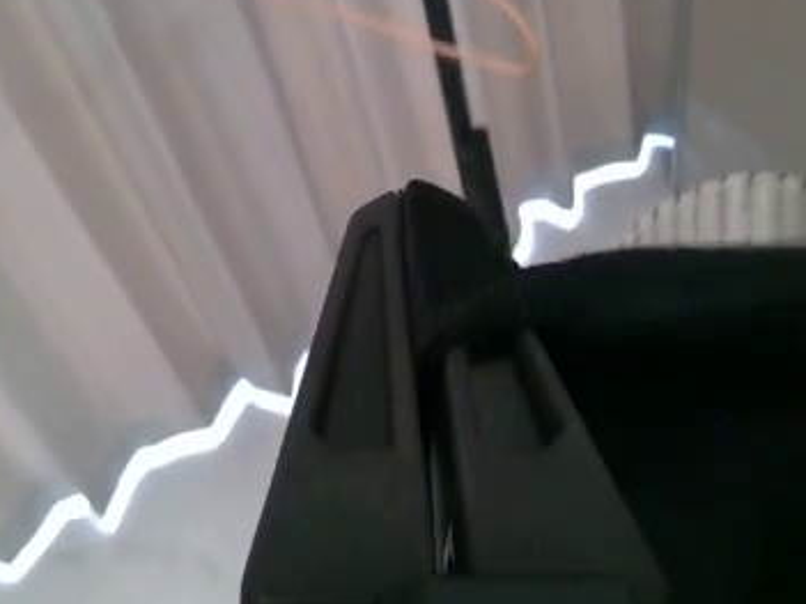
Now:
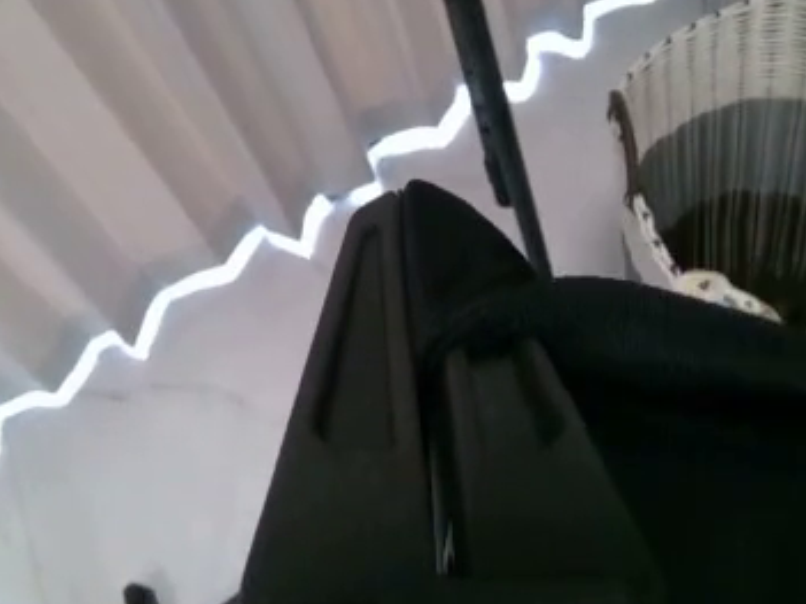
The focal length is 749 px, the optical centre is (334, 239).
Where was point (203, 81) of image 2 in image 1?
[200, 237]
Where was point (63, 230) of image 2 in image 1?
[42, 384]
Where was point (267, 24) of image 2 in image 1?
[267, 185]
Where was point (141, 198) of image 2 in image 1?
[126, 352]
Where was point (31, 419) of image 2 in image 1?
out of view
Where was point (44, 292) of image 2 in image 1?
[14, 450]
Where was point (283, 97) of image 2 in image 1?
[277, 256]
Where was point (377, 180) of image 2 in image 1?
hidden
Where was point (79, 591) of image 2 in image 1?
out of view
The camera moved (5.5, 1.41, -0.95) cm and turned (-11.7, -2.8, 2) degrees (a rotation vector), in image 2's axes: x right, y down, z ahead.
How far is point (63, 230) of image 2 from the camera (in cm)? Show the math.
In image 1: (42, 384)
Lens distortion: small
Corrected for the turn = (42, 384) rotated by (11.7, 2.8, -2) degrees = (91, 237)
Shift in x = 91 - 63 = 28 px
Pixels from centre = 91 - 334 = -243 px
Depth = (focal length × move right - pixels from centre × move ahead) / shift = (749 × 5.5 - (-243) × (-0.95)) / 28 = (4119.5 - 230.85) / 28 = 3888.65 / 28 = 138.9 cm
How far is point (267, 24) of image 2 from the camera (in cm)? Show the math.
In image 1: (267, 185)
Lens distortion: small
Corrected for the turn = (267, 185) rotated by (11.7, 2.8, -2) degrees = (297, 29)
Shift in x = 297 - 267 = 30 px
Pixels from centre = 297 - 334 = -37 px
Depth = (focal length × move right - pixels from centre × move ahead) / shift = (749 × 5.5 - (-37) × (-0.95)) / 30 = (4119.5 - 35.15) / 30 = 4084.35 / 30 = 136.1 cm
